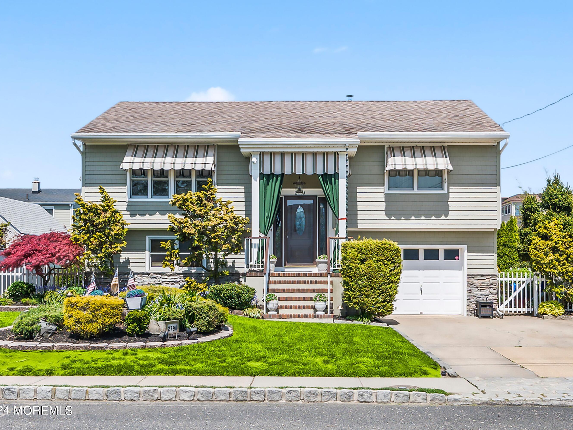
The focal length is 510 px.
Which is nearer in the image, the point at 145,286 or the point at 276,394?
the point at 276,394

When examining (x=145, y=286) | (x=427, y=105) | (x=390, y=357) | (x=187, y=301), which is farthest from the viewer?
(x=427, y=105)

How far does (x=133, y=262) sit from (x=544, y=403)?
12.4 meters

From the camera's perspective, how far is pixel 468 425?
5.68 meters

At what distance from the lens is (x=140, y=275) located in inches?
622

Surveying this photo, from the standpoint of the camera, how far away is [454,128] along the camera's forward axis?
15.7 metres

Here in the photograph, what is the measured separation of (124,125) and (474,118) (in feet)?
36.9

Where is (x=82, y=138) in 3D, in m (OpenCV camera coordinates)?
(-6.11, -2.30, 15.57)

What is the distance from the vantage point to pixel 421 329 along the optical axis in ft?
41.1

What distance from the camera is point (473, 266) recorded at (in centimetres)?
1573

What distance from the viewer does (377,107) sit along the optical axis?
61.4ft

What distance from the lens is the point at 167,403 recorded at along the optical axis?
21.3 feet

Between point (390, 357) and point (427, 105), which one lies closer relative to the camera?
point (390, 357)

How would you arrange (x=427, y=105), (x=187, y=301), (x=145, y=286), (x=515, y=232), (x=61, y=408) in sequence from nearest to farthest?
1. (x=61, y=408)
2. (x=187, y=301)
3. (x=145, y=286)
4. (x=427, y=105)
5. (x=515, y=232)

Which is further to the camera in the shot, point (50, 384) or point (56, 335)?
point (56, 335)

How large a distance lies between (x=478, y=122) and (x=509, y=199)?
3533cm

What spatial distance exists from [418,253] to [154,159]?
858 centimetres

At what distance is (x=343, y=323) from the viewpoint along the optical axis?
40.2ft

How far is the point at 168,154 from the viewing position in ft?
51.4

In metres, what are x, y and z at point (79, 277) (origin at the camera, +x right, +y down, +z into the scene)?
(-6.20, 1.87, 15.55)

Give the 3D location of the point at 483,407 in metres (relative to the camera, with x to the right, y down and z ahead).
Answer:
(2.44, 2.38, 6.34)

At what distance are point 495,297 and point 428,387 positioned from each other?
32.7 feet

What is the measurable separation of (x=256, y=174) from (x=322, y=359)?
7617 millimetres
